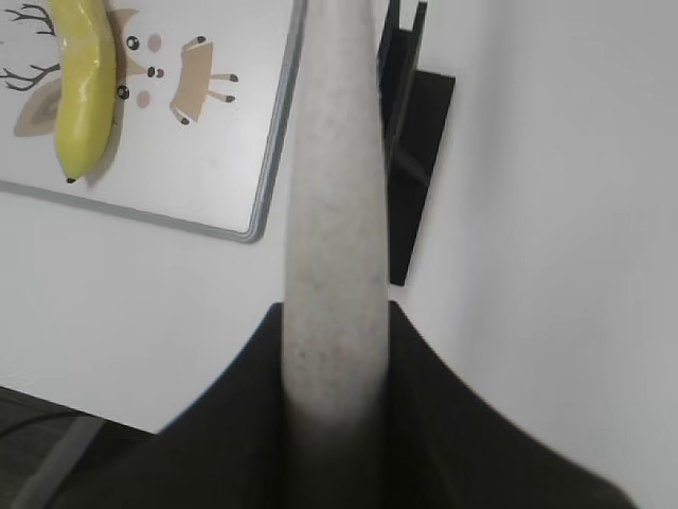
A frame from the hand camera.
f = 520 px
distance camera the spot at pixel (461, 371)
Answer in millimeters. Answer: 389 mm
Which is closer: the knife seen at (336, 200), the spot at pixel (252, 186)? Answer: the knife seen at (336, 200)
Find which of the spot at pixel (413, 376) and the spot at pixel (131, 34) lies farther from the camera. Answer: the spot at pixel (131, 34)
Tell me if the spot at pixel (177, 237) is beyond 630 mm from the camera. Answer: nope
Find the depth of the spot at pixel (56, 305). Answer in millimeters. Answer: 418 mm
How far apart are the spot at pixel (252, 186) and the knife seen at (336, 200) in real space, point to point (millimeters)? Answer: 320 mm
